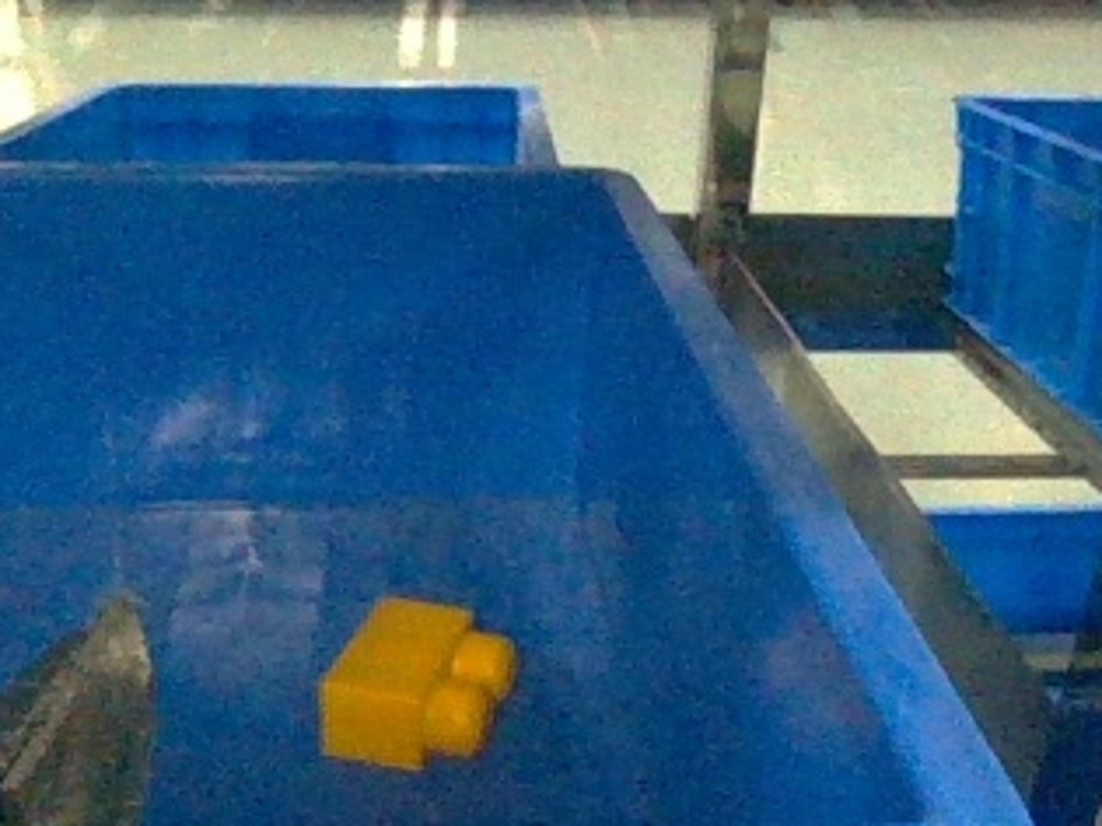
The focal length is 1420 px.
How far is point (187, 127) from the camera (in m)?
1.087
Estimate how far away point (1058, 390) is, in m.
0.942
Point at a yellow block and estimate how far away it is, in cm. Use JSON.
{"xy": [418, 680], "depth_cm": 50.7}
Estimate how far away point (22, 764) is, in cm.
8.2
